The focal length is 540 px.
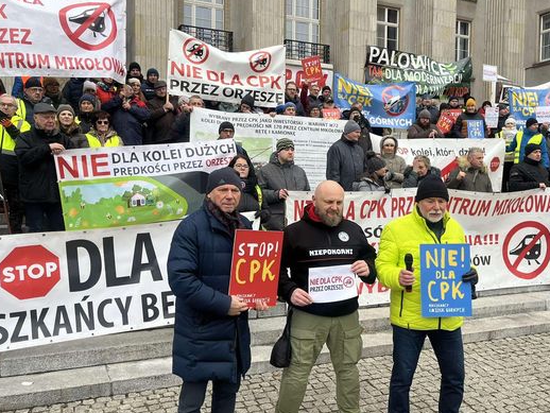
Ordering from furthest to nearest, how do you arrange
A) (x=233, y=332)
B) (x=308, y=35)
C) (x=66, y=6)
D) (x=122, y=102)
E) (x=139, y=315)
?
(x=308, y=35) → (x=122, y=102) → (x=66, y=6) → (x=139, y=315) → (x=233, y=332)

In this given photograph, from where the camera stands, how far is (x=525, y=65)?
98.9ft

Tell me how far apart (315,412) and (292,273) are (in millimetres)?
1349

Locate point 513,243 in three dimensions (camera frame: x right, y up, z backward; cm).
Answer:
(353, -55, -783)

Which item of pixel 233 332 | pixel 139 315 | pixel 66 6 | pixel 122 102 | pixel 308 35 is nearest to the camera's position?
pixel 233 332

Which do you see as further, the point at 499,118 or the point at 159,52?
the point at 159,52

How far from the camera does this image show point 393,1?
23098mm

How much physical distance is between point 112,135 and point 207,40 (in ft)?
42.6

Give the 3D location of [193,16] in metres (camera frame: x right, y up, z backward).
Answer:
(-2.88, 6.76, -19.18)

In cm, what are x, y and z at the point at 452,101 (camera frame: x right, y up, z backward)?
(423, 250, -1262)

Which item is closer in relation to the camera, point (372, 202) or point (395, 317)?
point (395, 317)

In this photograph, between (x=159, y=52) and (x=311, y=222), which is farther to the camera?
(x=159, y=52)

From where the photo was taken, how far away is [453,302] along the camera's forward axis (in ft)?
12.3

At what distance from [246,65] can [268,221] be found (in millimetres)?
4352

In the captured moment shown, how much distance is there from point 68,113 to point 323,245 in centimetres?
423

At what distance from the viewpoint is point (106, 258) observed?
5.57 metres

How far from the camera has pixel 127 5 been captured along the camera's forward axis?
17.3m

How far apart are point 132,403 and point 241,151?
3515 mm

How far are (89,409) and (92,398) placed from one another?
218mm

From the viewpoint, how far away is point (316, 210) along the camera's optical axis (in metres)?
3.88

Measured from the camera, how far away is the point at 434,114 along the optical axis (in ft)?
40.8

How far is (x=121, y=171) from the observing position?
6062 mm

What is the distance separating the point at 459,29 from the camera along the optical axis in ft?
82.8
